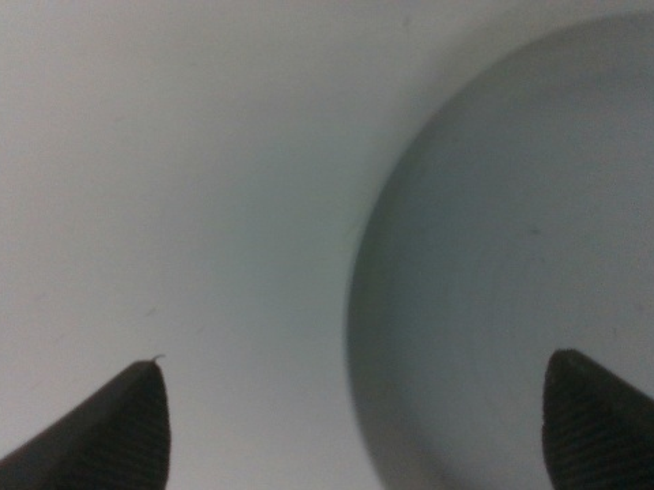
distance from camera to point (606,240), in inches? Format: JSON
=> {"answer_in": 7.6}
I'd like to know which is nearer the camera: the grey bowl at pixel (579,232) or point (136,455). Format: JSON
=> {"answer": "point (136,455)"}
So how far is point (33,409) from the grey bowl at pixel (579,232), in inches? Format: JSON
=> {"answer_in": 7.1}
Tell me how far into the scene point (33,409) sits, measured from the camera. I need it in inches. Format: JSON
=> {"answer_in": 7.8}
Point (391,95) is how far from the camera, in inches? Format: JSON
=> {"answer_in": 7.5}
Tell me the distance from the camera to point (526,100). I need it in inches. Format: JSON
=> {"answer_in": 7.5}
Depth of point (627,245) from the viewer, in inches? Format: JSON
=> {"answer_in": 7.6}
Let me know the depth of point (447,242). I need it in inches. Format: JSON
=> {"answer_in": 7.6}
